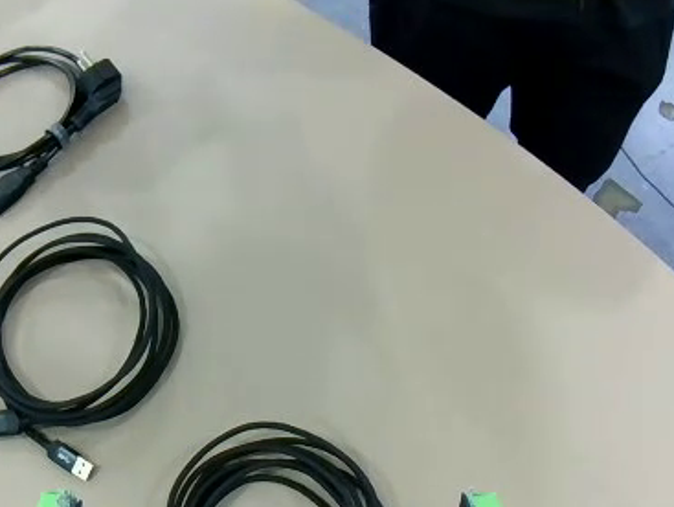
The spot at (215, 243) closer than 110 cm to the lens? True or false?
True
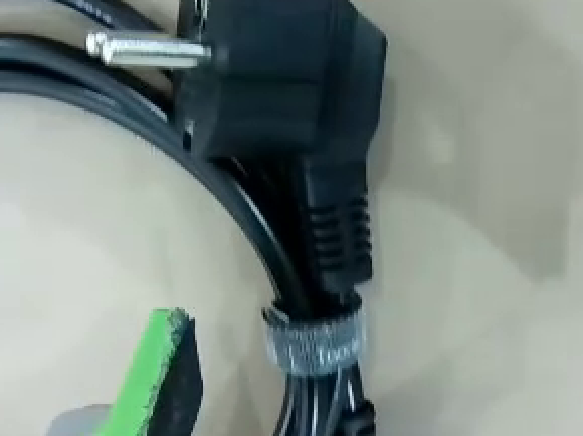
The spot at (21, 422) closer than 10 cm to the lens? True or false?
False
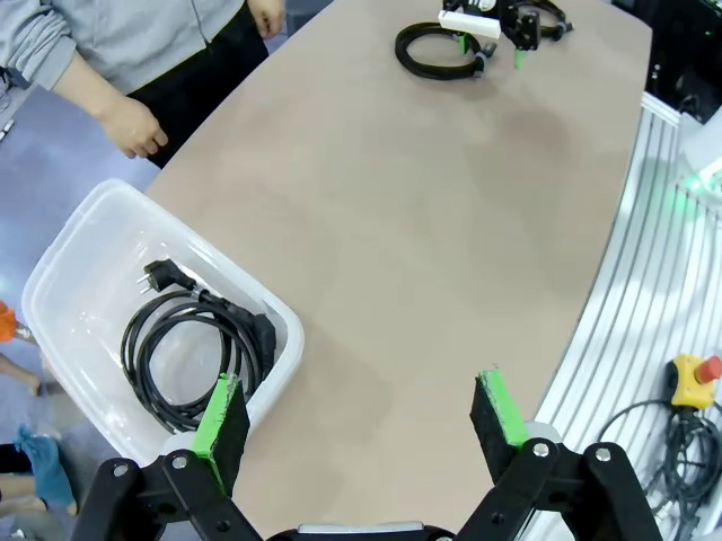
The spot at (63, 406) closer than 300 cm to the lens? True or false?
True
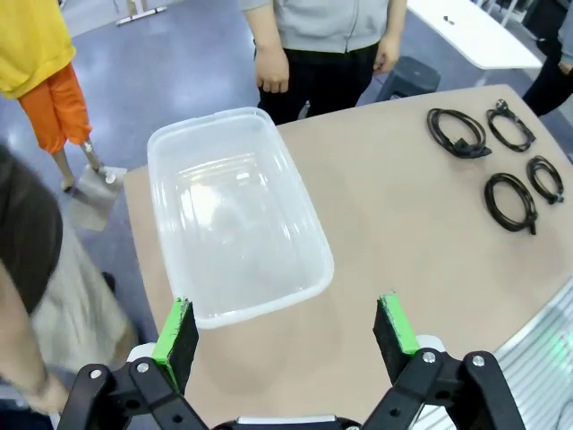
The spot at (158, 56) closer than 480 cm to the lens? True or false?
True
